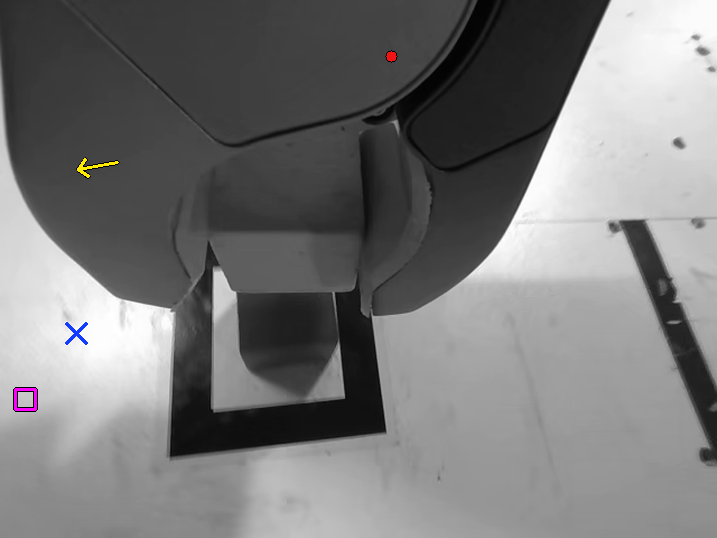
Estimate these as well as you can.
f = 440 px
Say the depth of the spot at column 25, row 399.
Roughly 18.9 cm.

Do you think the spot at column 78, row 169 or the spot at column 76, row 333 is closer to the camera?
The spot at column 78, row 169.

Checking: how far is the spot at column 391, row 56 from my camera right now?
Roughly 5.5 cm.

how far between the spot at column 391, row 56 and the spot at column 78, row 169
Roughly 4.8 cm.

